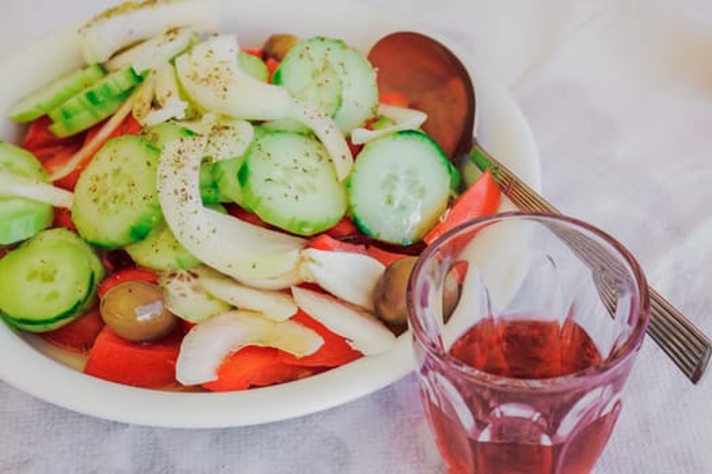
Input: From where this photo was taken, how far away is the olive at pixel x=398, y=290 in centimeters?
Output: The camera is 47.9 centimeters from the olive at pixel x=398, y=290.
Input: How much farther off is the spoon at pixel x=460, y=140 than the sliced tomato at pixel x=255, y=370 in centimeters?
Output: Around 7.4 centimeters deeper.
Input: Quick one: depth of the onion slice at pixel x=217, y=226 in centimeters?
Output: Estimated at 50.2 centimeters.
